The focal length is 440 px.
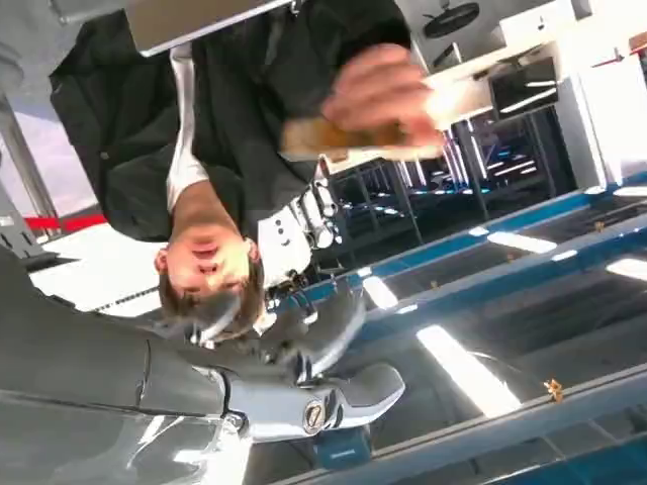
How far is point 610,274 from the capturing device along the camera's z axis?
12.506 feet

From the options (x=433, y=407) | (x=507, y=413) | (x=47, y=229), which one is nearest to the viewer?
(x=47, y=229)

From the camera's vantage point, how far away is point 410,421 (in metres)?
3.153

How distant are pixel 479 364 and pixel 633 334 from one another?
49.16 inches

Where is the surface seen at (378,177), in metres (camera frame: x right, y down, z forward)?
(0.793, -0.956, 6.510)

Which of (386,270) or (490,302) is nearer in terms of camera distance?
(490,302)

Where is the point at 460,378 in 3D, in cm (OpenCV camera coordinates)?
(86.9, 87.0, 285.7)

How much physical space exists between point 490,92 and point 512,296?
198.8 centimetres

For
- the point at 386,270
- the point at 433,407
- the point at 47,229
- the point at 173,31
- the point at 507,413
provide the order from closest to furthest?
1. the point at 173,31
2. the point at 47,229
3. the point at 507,413
4. the point at 433,407
5. the point at 386,270

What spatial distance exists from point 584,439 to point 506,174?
407.2 cm

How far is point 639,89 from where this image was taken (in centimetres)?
545.8

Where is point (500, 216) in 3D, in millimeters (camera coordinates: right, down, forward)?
(2339, -342, 5994)

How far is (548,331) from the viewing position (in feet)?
11.665

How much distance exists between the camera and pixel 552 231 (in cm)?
538.3

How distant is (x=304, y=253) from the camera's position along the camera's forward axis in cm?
207.2

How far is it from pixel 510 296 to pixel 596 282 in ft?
2.256

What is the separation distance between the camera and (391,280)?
5.429 m

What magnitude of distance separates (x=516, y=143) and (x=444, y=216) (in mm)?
1274

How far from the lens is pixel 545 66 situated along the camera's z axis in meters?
2.888

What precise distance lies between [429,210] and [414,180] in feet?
1.522

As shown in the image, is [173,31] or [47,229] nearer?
[173,31]

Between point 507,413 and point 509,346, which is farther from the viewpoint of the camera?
point 509,346

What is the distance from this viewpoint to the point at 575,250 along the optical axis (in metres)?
4.072
